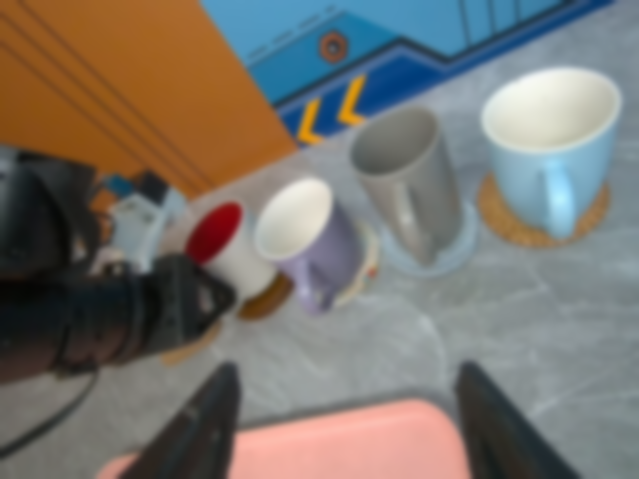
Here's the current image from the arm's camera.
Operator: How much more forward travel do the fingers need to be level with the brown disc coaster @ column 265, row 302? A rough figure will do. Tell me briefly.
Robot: 8 in.
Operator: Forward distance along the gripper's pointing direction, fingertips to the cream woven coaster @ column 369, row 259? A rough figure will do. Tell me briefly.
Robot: Approximately 8 in.
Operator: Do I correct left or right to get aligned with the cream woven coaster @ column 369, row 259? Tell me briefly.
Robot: Pretty sure it's right.
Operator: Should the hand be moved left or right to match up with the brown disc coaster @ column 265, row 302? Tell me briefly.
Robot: It's left for the brown disc coaster @ column 265, row 302.
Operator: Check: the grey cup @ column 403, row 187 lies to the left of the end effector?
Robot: No.
